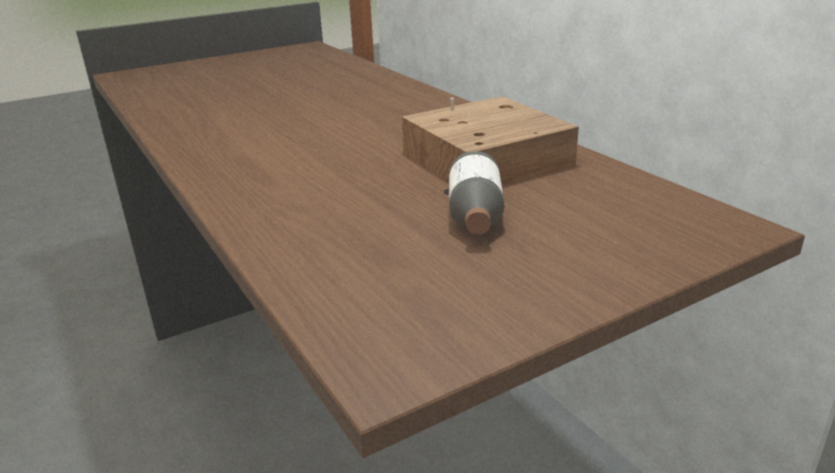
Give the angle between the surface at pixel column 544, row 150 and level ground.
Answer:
90 deg
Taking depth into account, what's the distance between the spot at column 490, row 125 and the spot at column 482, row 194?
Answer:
23.9 centimeters
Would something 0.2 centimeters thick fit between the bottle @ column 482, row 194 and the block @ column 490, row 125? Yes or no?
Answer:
Yes
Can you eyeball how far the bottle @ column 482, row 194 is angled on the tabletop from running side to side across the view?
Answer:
87 deg
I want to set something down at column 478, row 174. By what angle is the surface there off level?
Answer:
3 deg
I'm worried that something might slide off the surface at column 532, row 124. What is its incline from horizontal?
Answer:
0 deg
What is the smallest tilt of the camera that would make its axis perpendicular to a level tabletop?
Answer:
62 deg
